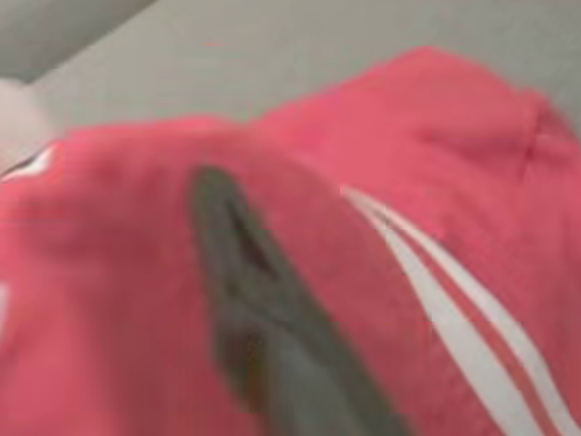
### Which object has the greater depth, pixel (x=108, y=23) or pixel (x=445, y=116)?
It's pixel (x=108, y=23).

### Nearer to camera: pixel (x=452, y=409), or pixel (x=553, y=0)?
It's pixel (x=452, y=409).

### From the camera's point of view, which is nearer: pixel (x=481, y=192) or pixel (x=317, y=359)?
Should be pixel (x=317, y=359).

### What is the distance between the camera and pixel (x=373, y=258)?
Roughly 13.4 centimeters.

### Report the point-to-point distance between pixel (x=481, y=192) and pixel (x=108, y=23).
Roughly 39.1 centimeters in a straight line.

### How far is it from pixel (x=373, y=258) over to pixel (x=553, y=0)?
About 29.8 centimeters.

